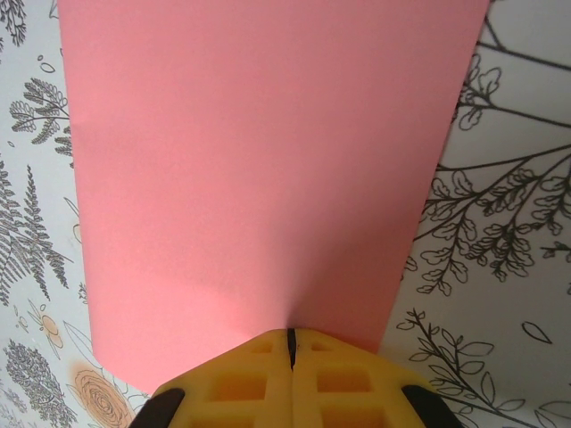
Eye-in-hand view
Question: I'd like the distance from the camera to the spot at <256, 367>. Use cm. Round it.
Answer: 7 centimeters.

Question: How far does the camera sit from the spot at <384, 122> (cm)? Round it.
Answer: 6 centimeters.

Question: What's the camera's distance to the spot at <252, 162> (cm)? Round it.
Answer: 8 centimeters.

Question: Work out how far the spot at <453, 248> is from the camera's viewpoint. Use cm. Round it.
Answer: 7 centimeters.

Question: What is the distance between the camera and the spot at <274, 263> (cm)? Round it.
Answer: 9 centimeters.

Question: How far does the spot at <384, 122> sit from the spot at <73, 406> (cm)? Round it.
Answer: 21 centimeters.

